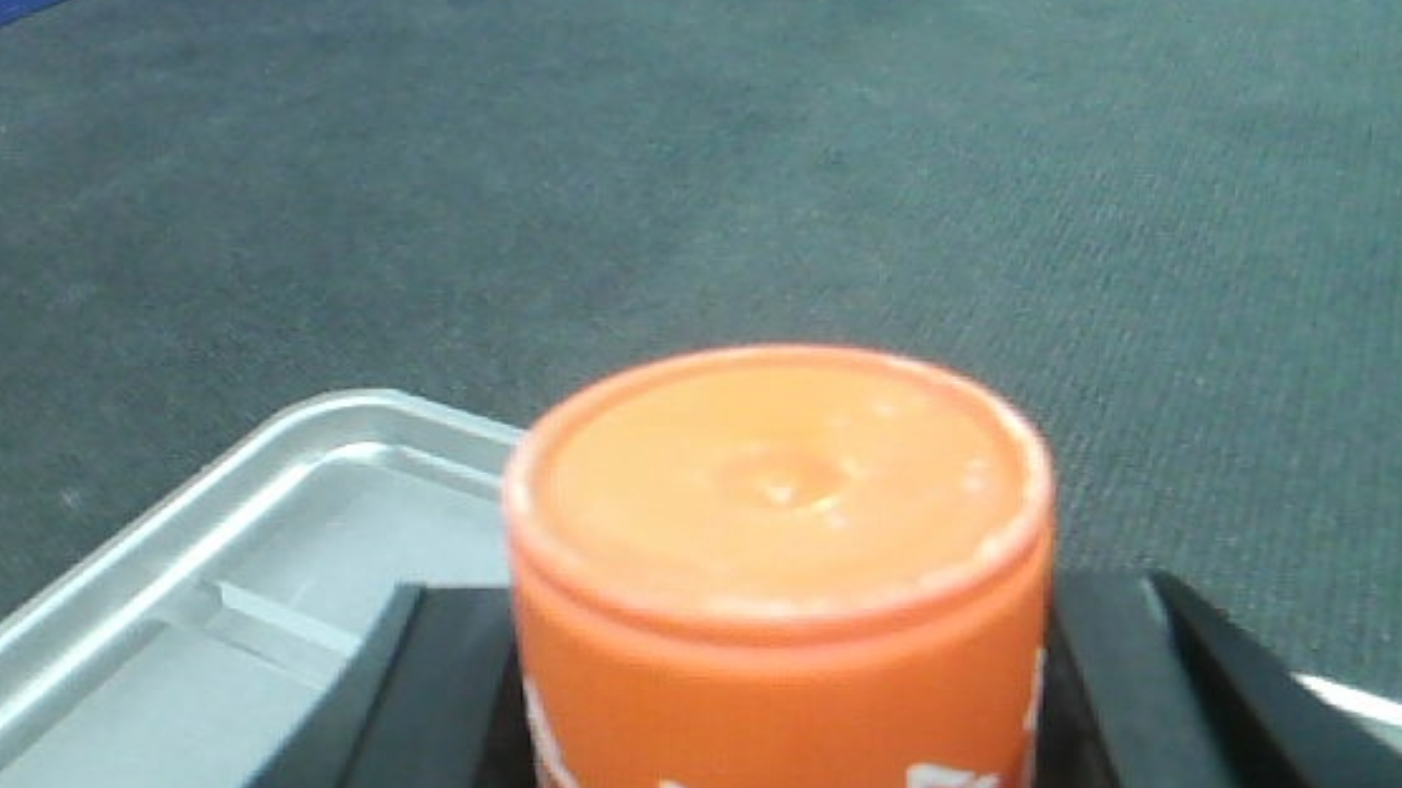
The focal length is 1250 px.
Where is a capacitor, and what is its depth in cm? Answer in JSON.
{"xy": [786, 519], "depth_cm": 8.6}
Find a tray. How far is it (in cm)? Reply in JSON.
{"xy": [193, 620], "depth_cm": 19.2}
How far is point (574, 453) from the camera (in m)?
0.094
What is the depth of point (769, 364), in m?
0.104
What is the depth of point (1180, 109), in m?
0.347
